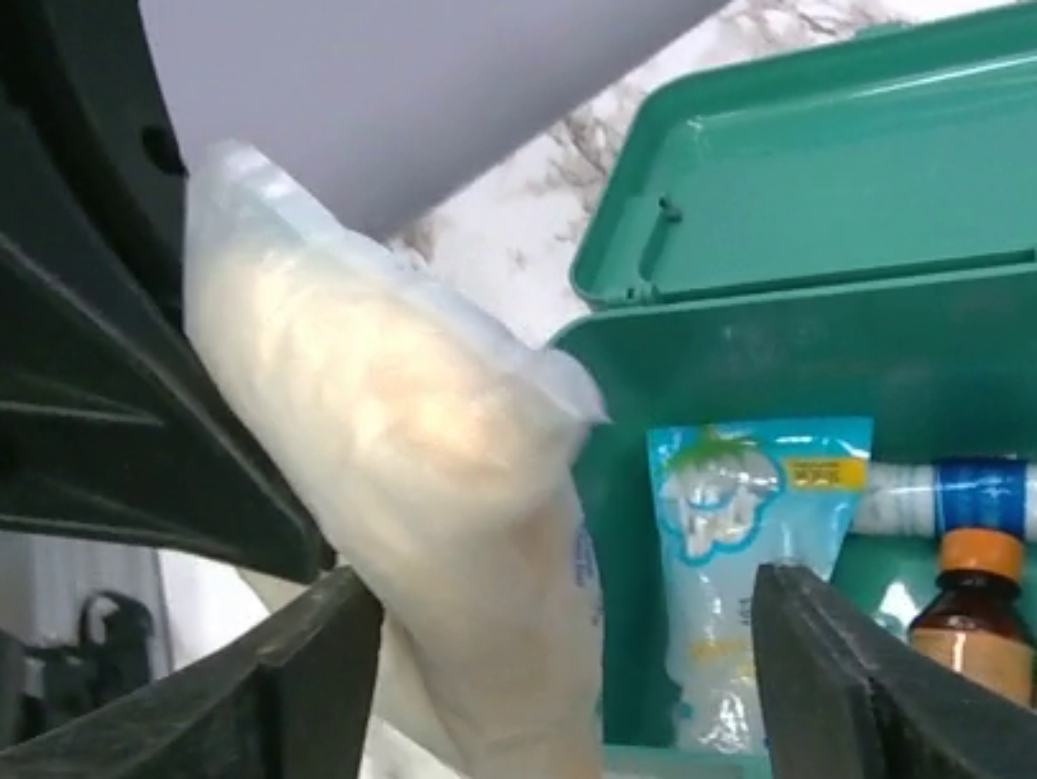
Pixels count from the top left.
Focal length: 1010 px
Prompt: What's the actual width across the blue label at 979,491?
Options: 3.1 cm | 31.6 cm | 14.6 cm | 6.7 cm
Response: 3.1 cm

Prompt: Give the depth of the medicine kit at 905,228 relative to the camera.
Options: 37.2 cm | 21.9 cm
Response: 37.2 cm

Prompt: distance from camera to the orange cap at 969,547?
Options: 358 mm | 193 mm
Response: 358 mm

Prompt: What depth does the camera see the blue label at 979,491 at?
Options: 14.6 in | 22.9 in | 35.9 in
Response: 14.6 in

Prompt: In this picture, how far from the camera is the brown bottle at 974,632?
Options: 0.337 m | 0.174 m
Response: 0.337 m

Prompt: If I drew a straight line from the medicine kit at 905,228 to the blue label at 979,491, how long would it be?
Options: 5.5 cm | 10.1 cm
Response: 10.1 cm

